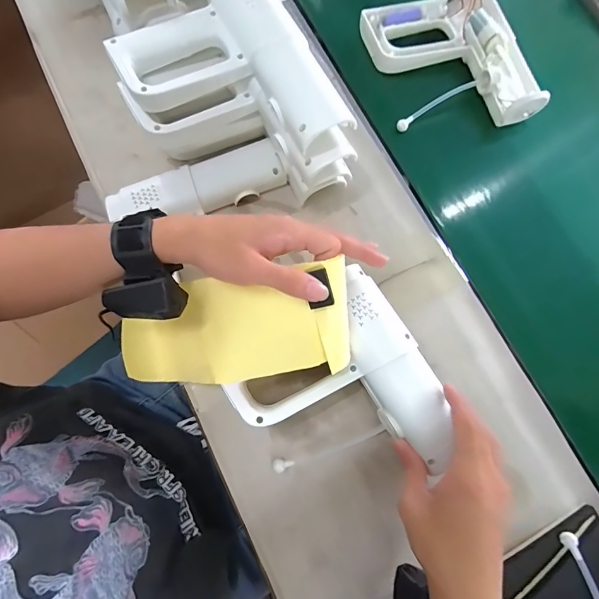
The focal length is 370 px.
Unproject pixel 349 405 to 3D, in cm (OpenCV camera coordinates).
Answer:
(5.4, 11.6, 40.0)

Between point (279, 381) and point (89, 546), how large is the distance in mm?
218

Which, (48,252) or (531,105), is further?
(531,105)

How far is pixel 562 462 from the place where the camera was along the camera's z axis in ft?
1.306

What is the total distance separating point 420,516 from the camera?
29.3 cm

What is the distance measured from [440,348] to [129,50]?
1.476ft

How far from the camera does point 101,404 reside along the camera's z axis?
478 mm

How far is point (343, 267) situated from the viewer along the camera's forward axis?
12.20 inches

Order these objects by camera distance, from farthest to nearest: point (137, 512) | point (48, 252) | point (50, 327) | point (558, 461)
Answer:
point (50, 327) > point (558, 461) > point (137, 512) > point (48, 252)

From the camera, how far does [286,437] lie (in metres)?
0.392

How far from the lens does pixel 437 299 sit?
432 mm

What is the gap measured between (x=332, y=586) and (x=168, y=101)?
1.675 feet

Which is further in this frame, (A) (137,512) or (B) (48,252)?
(A) (137,512)

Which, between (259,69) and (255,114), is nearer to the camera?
(259,69)

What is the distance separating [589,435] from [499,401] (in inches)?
26.68

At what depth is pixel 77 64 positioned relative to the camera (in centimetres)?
49.1

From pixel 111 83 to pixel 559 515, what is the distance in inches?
28.50

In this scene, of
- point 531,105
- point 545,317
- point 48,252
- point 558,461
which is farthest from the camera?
point 545,317

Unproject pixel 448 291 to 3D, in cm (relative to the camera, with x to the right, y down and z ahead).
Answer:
(17.0, -0.8, 43.3)

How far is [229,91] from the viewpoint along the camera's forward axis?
399 millimetres

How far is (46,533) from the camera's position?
25.1 centimetres

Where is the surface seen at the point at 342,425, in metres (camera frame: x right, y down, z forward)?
(0.045, 0.137, 0.397)

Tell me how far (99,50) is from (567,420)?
1192mm
